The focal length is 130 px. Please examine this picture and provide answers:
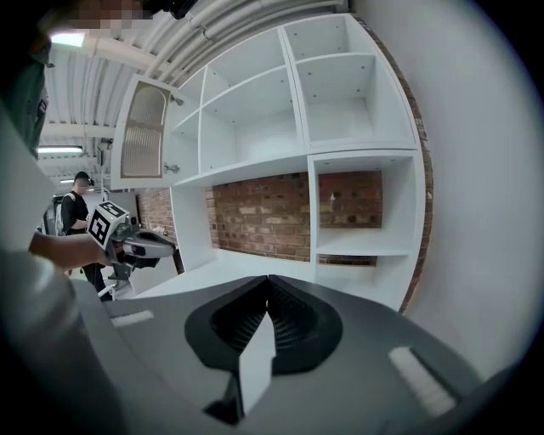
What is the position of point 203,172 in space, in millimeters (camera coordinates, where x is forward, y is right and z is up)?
(480, -269, 166)

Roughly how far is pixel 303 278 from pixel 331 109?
79.3 centimetres

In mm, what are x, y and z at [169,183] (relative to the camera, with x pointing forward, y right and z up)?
(574, -529, 152)

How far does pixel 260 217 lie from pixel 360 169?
0.549 metres

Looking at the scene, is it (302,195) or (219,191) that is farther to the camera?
(219,191)

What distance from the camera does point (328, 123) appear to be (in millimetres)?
459

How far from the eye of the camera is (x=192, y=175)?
696 millimetres

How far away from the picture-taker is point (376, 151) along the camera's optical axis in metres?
0.230

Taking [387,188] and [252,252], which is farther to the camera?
[252,252]

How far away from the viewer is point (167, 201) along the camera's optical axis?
119.2 cm

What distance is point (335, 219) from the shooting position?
57.5 centimetres

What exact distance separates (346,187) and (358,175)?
0.257ft

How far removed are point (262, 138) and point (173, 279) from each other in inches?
35.53

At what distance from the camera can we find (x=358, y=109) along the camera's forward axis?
39.2 centimetres

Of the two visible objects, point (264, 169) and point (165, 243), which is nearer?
point (165, 243)

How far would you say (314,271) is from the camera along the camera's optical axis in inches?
13.27

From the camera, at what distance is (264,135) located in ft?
1.920
